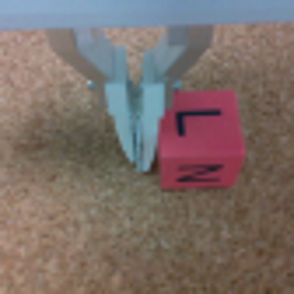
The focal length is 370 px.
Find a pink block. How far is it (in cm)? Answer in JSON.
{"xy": [201, 145], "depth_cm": 16.6}
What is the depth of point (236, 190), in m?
0.179
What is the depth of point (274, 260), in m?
0.162
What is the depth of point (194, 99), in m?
0.176
